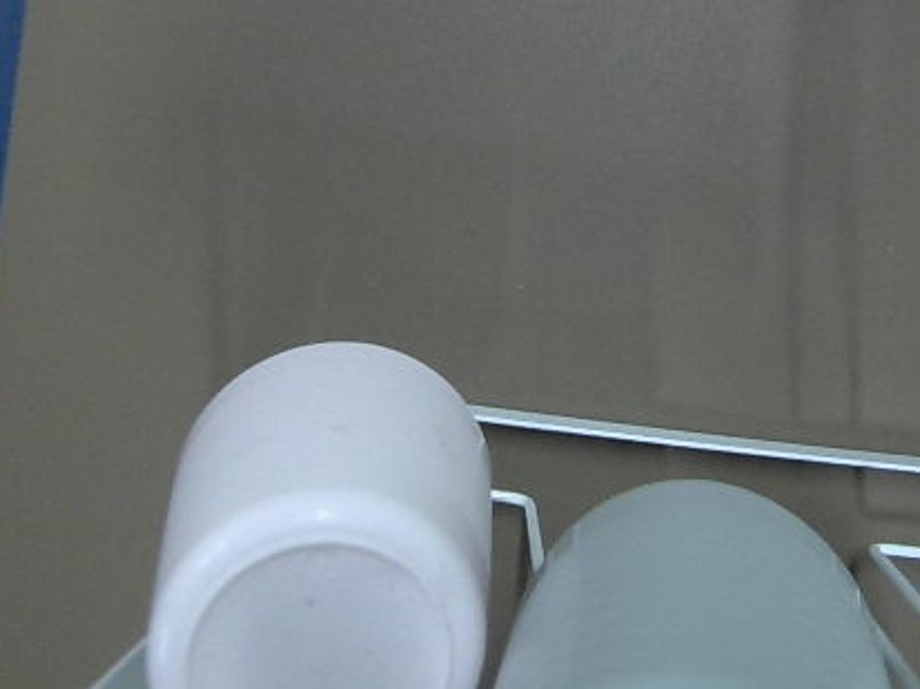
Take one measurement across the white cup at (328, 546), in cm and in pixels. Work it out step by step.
Physical size ≈ 5.7 cm
Endpoints: (163, 546), (488, 546)
Size in pixels = 488 - 163 = 325 px
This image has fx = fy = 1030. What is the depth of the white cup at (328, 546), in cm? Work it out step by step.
Distance = focal length · physical size / size in pixels = 1030 · 5.7 / 325 = 18.1 cm
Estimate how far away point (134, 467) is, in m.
0.332
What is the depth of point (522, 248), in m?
0.332
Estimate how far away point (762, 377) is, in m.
0.331
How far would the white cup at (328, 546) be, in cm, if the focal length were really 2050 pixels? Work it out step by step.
Distance = focal length · physical size / size in pixels = 2050 · 5.7 / 325 = 36.0 cm
